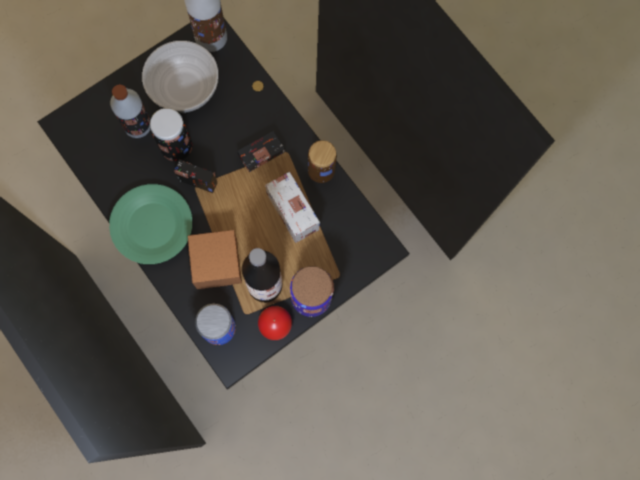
Operator: is pixel <180, 46> closer than 4 m to the camera
Return JSON.
Robot: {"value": true}
Operator: Find the distance between the box @ <214, 259> and the camera. Measure in meters. Return JSON.
Robot: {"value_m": 1.69}
Operator: Of the two, pixel <328, 461> and the jar @ <311, 291>, which one is farther back? Return JSON.
Robot: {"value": "pixel <328, 461>"}
